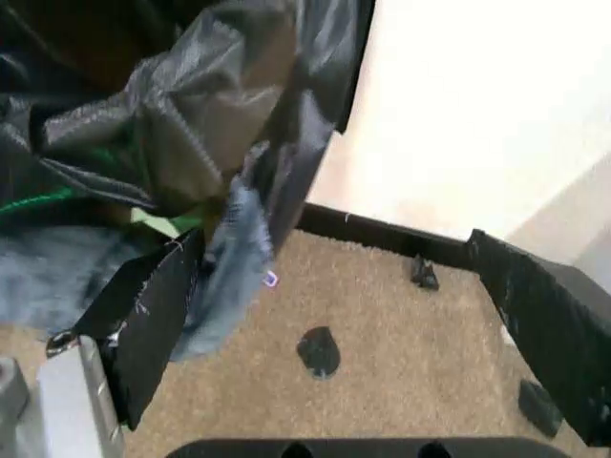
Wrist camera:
camera range to pixel column 573, row 385:
7.5 centimeters
deeper object, pixel column 505, row 342 vs pixel column 561, row 323:
pixel column 505, row 342
spatial distance pixel column 335, row 148 to pixel column 573, row 385:
44.9 centimeters
